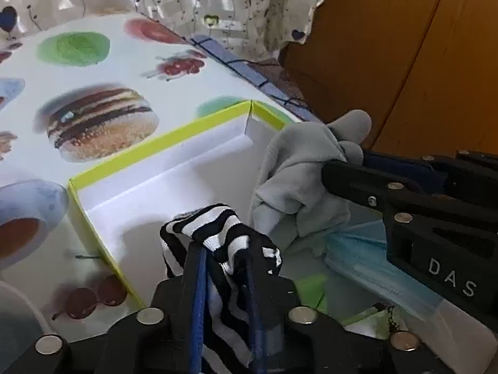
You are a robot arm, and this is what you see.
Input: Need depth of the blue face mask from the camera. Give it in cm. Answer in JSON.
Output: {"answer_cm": 16}
